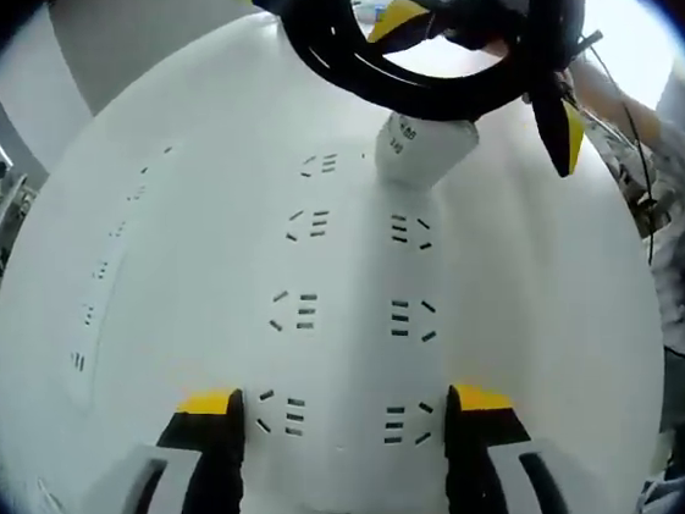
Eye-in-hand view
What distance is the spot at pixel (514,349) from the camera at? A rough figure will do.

about 0.13 m

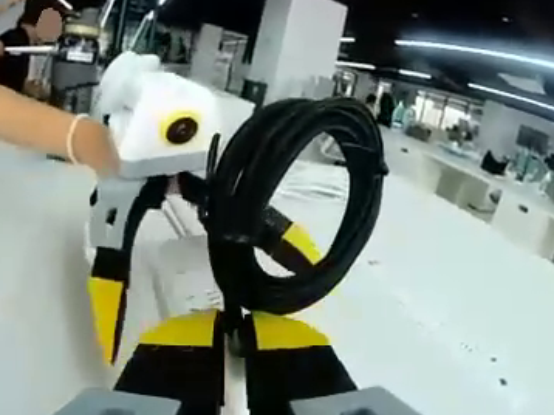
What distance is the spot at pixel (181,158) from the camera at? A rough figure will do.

about 0.22 m

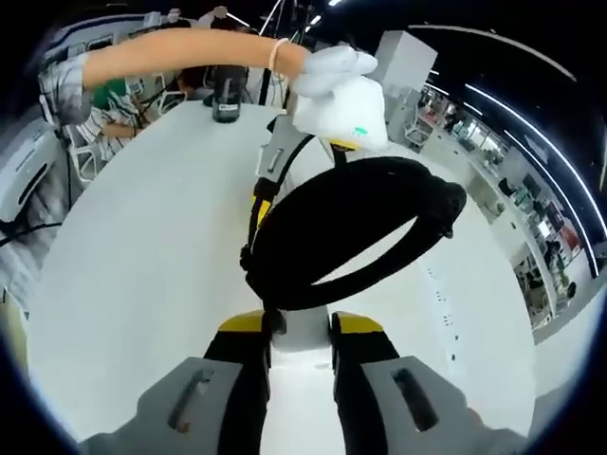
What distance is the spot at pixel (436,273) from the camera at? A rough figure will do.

about 0.28 m

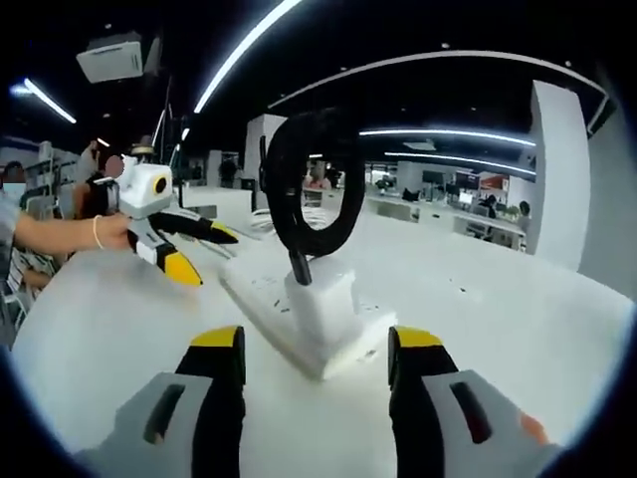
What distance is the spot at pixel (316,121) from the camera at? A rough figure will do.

about 0.10 m

